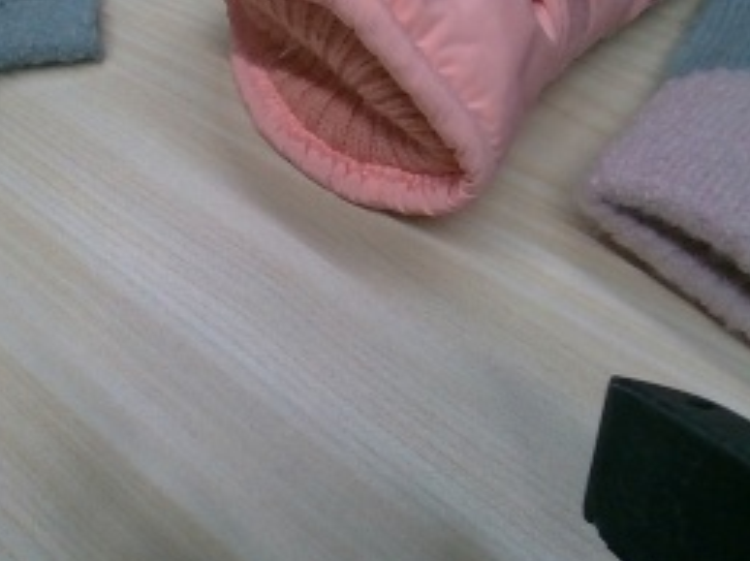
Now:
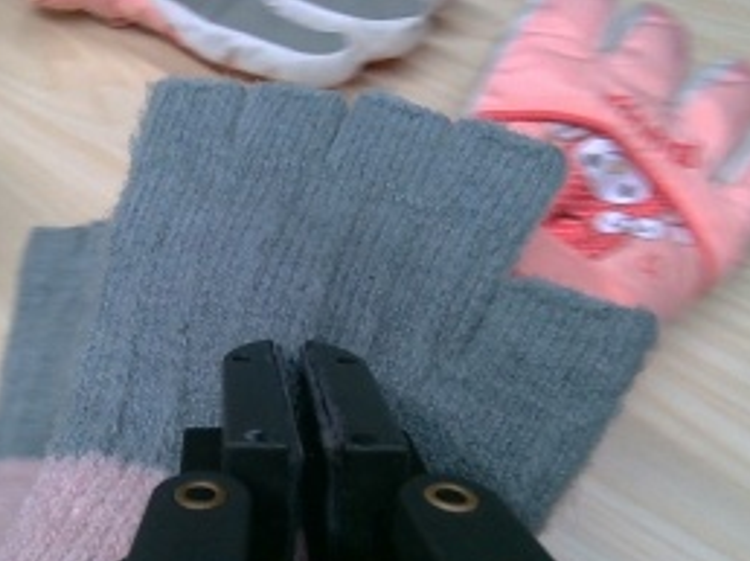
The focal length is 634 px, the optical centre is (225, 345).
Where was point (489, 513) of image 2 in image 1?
on the gripper
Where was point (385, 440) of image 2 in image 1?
on the gripper
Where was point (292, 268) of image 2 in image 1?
out of view
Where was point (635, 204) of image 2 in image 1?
out of view
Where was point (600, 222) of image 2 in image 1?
out of view
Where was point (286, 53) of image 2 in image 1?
out of view
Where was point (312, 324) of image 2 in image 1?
out of view
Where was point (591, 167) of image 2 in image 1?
out of view
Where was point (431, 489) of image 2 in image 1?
on the gripper
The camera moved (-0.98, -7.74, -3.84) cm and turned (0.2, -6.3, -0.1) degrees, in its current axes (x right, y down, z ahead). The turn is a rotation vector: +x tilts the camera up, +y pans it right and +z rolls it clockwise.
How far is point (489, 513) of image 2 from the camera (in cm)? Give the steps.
Match in image 1: it moves with the camera, so can't triangulate
Depth ≈ 6.5 cm
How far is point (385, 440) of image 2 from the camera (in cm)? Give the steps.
Match in image 1: it moves with the camera, so can't triangulate
Depth ≈ 7.5 cm
